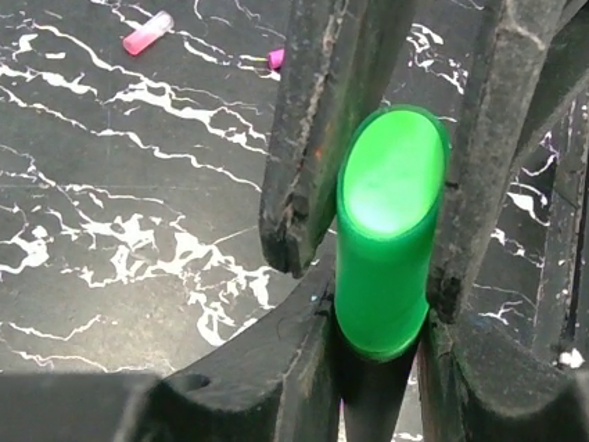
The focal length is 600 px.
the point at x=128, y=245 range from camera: 37.8 cm.
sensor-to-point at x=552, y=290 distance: 42.9 cm.
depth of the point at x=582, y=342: 41.6 cm.
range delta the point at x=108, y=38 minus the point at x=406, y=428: 7.8 cm.
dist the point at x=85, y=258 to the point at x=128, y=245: 2.4 cm.
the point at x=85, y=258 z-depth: 37.0 cm.
